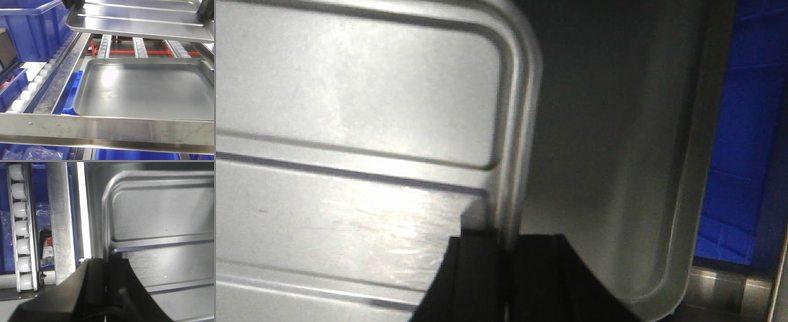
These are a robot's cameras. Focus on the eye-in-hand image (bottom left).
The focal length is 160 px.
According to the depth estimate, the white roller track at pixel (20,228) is 33 cm from the camera.
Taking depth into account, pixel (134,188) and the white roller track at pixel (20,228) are 28 cm apart.
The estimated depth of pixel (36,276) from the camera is 32 cm.
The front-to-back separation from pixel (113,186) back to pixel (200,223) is 2 cm.
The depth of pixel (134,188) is 11 cm.
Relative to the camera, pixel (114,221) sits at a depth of 12 cm.
